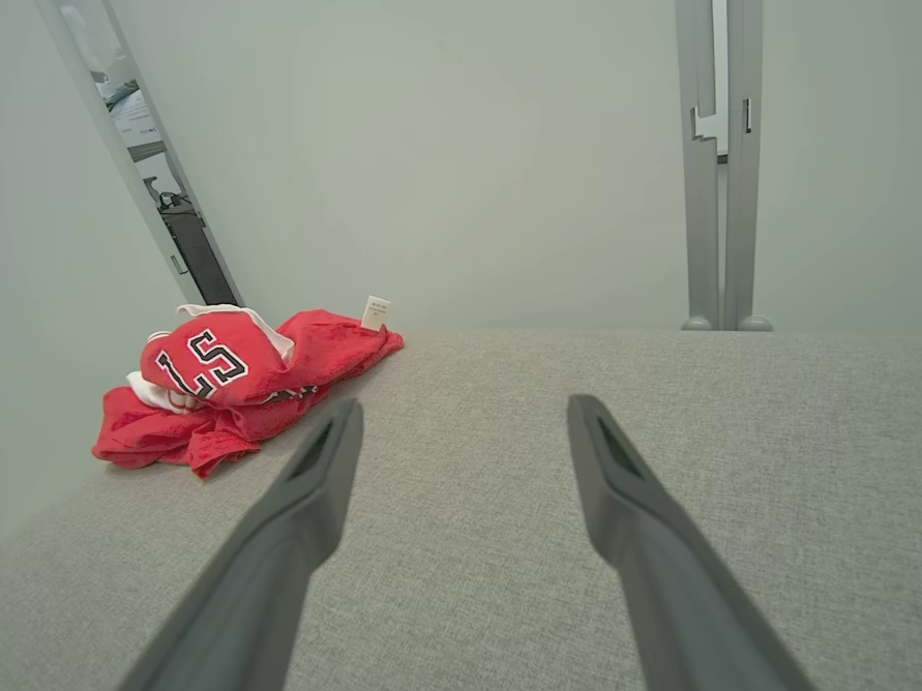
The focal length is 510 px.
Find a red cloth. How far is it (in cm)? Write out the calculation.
Position in the image: (213, 360)
Edges: (192, 317), (275, 435)
Apparent span = √((275 − 192)² + (435 − 317)²) = 144 px
Real span ≈ 12.0 cm
Depth = focal length × real span ÷ apparent span = 510 × 12.0 ÷ 144 = 42.5 cm
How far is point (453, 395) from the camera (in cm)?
39.9
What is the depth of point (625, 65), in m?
0.583
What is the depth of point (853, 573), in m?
0.199
